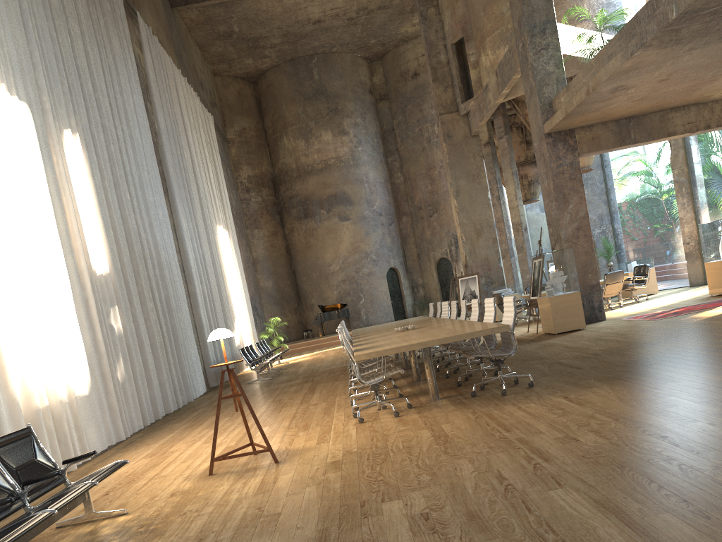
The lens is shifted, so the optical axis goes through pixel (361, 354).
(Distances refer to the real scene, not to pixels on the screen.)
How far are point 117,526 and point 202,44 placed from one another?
21985 millimetres

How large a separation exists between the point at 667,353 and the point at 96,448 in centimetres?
694

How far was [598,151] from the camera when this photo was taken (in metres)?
12.3

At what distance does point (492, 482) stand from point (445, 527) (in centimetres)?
70

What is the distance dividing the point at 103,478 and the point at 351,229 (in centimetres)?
2211

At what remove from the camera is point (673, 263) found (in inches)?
1298

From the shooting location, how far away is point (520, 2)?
12057 millimetres

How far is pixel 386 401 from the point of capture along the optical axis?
6.92 metres

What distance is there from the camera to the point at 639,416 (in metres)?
4.70

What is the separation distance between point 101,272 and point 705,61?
31.2 feet

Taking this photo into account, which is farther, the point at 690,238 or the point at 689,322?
the point at 690,238

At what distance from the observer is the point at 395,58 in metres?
26.0

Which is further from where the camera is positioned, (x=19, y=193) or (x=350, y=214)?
(x=350, y=214)

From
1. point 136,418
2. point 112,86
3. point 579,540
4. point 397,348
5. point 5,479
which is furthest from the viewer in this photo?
point 112,86

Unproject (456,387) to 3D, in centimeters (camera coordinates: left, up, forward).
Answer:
(-121, -41, 784)

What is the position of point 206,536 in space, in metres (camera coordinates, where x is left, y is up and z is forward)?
(0.98, -1.14, 3.92)

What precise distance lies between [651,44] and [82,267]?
26.4ft

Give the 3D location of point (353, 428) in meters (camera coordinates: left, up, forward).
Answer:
(0.08, -0.77, 6.49)

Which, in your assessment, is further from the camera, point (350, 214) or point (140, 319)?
point (350, 214)

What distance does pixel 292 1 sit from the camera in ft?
67.4

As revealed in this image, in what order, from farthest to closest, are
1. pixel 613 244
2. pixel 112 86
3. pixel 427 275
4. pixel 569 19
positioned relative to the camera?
pixel 427 275 > pixel 613 244 > pixel 569 19 > pixel 112 86

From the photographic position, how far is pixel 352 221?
2555 cm

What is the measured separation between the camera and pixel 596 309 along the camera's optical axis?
1248 cm
